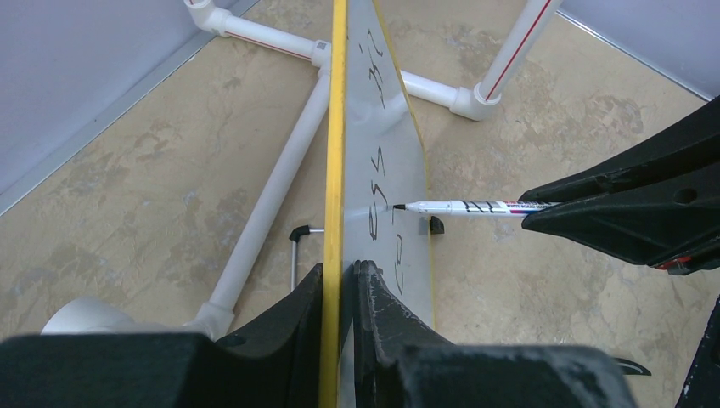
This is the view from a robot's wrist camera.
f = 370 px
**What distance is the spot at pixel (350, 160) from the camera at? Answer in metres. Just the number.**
0.154

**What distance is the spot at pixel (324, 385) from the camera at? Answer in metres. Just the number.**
0.088

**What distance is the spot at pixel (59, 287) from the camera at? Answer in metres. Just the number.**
0.378

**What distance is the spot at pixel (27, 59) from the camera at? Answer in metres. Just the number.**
0.367

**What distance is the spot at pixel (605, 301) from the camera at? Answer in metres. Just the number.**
0.412

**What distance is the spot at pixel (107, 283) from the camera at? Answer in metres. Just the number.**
0.382

